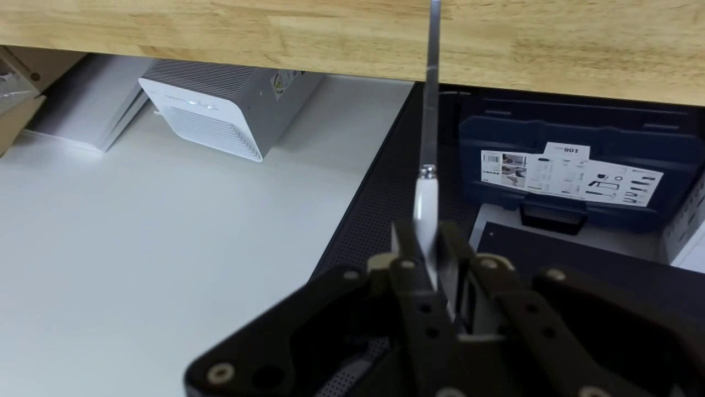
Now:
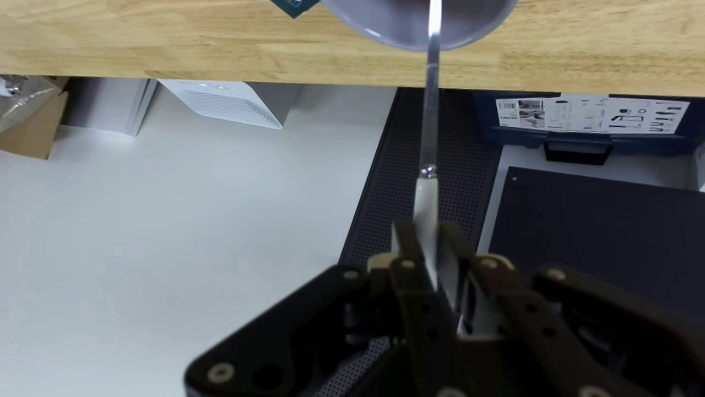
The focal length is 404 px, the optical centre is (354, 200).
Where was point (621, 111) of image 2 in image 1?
[599, 176]
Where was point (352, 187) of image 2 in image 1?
[324, 229]
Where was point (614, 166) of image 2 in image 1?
[587, 238]
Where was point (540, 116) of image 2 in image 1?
[521, 173]
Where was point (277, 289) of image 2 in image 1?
[221, 327]
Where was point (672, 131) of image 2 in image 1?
[644, 204]
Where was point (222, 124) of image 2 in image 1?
[200, 152]
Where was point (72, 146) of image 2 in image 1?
[32, 154]
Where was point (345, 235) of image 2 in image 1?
[308, 277]
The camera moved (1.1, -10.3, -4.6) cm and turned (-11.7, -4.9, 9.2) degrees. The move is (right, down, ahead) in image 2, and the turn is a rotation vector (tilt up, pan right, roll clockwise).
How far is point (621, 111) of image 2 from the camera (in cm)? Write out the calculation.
Match in image 1: (599, 176)
Lens distortion: small
Without the rotation = (599, 176) rotated by (11.7, 4.9, -9.2) degrees = (647, 40)
Disparity in y = 40 - 111 = -71 px
Pixels from centre = 40 - 200 = -160 px
Depth = (focal length * move down - pixels from centre * move ahead) / disparity = (404 * (-10.3) - (-160) * (-4.6)) / (-71) = (-4161.2 - 736) / (-71) = -4897.2 / (-71) = 69.0 cm
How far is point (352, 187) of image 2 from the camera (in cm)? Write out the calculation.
Match in image 1: (324, 229)
Lens distortion: small
Without the rotation = (324, 229) rotated by (11.7, 4.9, -9.2) degrees = (357, 148)
Disparity in y = 148 - 187 = -39 px
Pixels from centre = 148 - 200 = -52 px
Depth = (focal length * move down - pixels from centre * move ahead) / disparity = (404 * (-10.3) - (-52) * (-4.6)) / (-39) = (-4161.2 - 239.2) / (-39) = -4400.4 / (-39) = 112.8 cm
